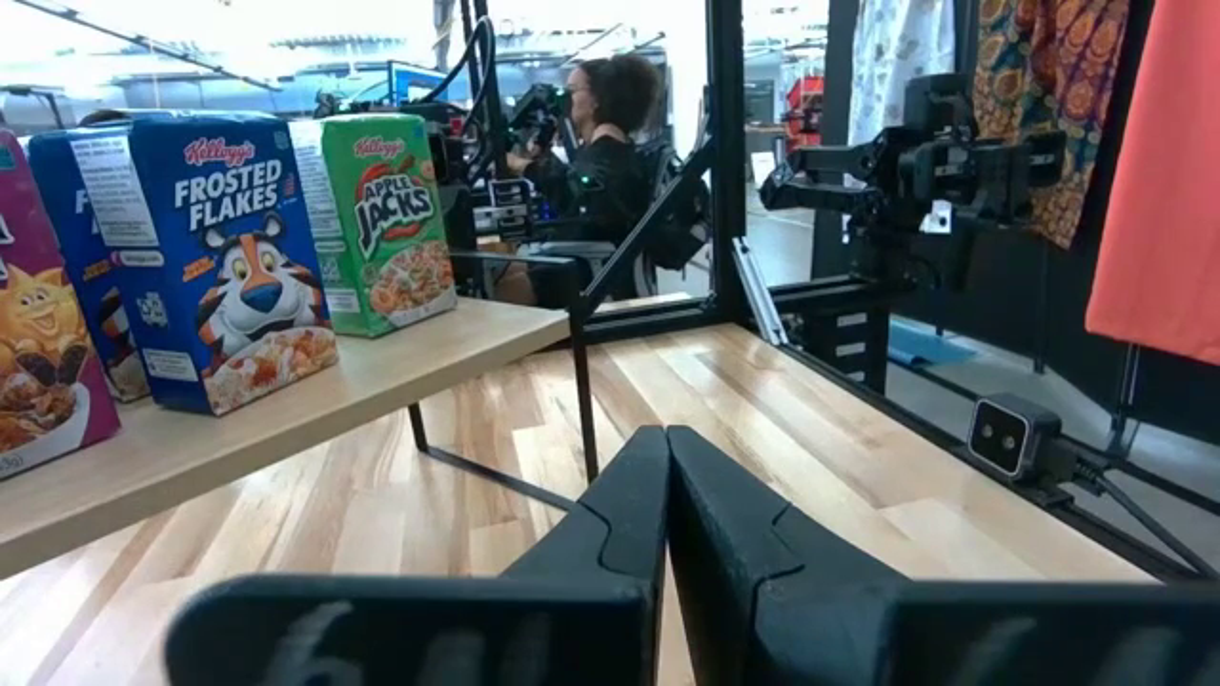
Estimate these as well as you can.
- Find the depth of the pink Raisin Bran carton.
(A) 132 mm
(B) 247 mm
- (B)
- how long the blue cereal box at pixel (193, 181) in real life
(A) 178 mm
(B) 254 mm
(C) 124 mm
(D) 363 mm
- (C)
- the depth at the blue cereal box at pixel (193, 181)?
(A) 1702 mm
(B) 490 mm
(C) 263 mm
(D) 913 mm
- (C)
